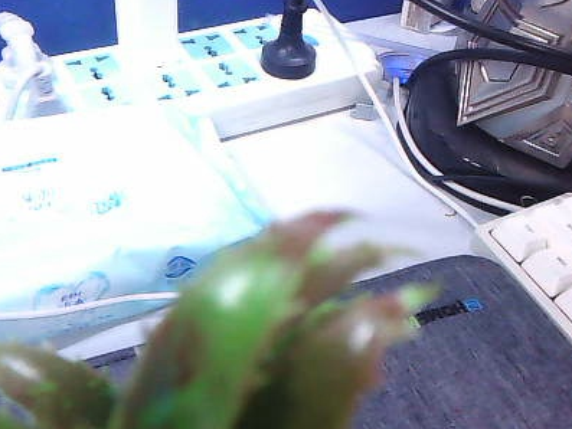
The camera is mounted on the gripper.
The spot at pixel (188, 271) has a depth from the camera of 32.3cm.
Comparing how far the spot at pixel (241, 53) and the spot at pixel (399, 364) are from the camera, the nearer is the spot at pixel (399, 364).
The spot at pixel (552, 344) sits 30.4cm from the camera.
The estimated depth of the spot at pixel (522, 272) from the camera is 33.5cm.
